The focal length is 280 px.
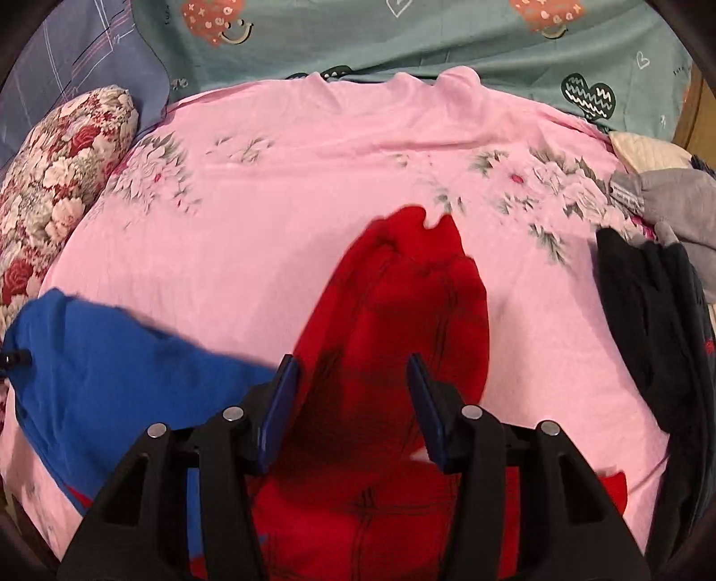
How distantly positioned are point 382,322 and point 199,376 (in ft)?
0.409

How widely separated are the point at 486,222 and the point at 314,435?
217mm

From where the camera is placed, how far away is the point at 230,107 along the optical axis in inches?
13.96

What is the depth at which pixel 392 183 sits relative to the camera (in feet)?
0.813

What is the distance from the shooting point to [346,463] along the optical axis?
0.124 meters

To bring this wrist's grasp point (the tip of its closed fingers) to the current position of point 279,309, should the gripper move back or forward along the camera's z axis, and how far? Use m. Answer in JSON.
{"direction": "forward", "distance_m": 0.061}

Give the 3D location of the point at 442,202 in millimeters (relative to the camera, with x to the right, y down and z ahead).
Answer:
(81, -82, 234)

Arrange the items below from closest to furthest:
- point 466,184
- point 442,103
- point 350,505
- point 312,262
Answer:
point 350,505 → point 312,262 → point 466,184 → point 442,103

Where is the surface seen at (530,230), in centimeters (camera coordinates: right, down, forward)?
(16.5, -5.7, 21.6)

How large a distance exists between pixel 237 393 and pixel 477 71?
553mm

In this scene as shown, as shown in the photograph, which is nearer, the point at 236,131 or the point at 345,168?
the point at 345,168

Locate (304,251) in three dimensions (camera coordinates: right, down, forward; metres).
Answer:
(-0.040, -0.031, 0.215)

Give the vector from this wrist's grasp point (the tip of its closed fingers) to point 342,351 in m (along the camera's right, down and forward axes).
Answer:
(-0.008, -0.003, 0.022)

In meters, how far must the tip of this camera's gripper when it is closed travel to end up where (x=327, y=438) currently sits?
0.043

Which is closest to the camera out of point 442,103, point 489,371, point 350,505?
point 350,505

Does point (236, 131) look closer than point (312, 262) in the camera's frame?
No

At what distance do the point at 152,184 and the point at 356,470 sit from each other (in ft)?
1.343

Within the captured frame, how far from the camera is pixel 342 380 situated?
14.4 centimetres

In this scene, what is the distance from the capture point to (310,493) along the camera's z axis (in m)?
0.114

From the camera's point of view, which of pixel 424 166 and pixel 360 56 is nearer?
pixel 424 166

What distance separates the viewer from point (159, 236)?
0.794 feet

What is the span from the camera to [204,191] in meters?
0.268

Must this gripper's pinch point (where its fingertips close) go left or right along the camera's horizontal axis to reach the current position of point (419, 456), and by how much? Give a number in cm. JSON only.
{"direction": "right", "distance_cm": 3.5}

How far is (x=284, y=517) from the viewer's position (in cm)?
10.7

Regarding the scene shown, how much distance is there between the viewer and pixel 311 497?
0.113m

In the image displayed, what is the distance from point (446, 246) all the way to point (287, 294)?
0.125m
